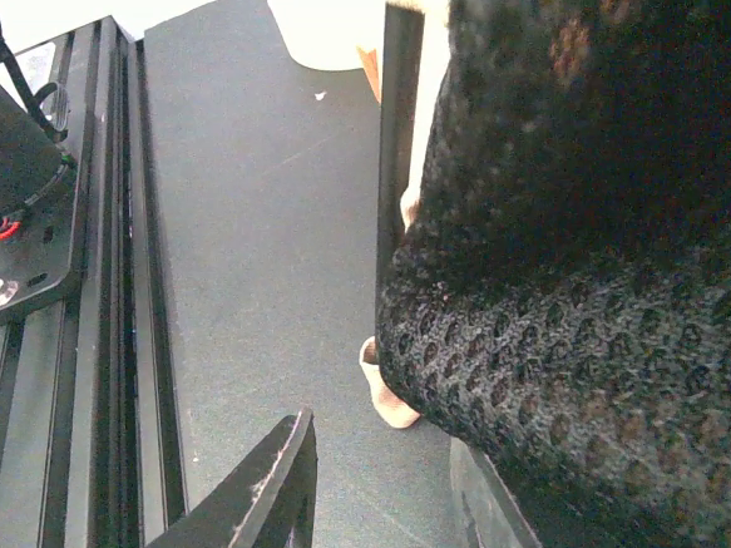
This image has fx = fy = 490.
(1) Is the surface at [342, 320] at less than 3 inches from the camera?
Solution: no
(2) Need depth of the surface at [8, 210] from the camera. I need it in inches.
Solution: 10.8 inches
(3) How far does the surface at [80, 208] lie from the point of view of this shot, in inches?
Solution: 11.1 inches
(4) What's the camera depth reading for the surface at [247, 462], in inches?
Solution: 2.9 inches
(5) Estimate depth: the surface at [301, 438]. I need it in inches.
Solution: 3.3 inches
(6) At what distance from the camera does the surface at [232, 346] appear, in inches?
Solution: 8.0 inches
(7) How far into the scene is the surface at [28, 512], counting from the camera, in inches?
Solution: 7.0 inches
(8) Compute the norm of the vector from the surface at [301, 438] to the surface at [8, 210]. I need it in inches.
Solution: 10.9 inches
